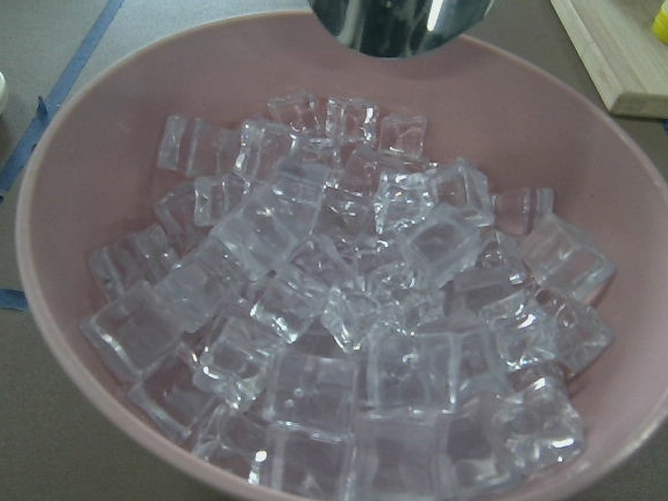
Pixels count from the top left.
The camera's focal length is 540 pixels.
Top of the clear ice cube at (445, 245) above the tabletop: 6.5cm
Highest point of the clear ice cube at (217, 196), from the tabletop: 6.0cm
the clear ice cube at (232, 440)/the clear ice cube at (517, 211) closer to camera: the clear ice cube at (232, 440)
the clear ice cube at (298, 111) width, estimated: 2.0cm
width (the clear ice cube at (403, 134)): 2.0cm
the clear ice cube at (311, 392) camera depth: 15.5cm
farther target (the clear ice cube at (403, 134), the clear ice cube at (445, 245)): the clear ice cube at (403, 134)
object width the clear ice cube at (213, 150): 1.9cm
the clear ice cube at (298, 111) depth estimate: 23.7cm
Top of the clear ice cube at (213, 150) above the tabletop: 6.7cm
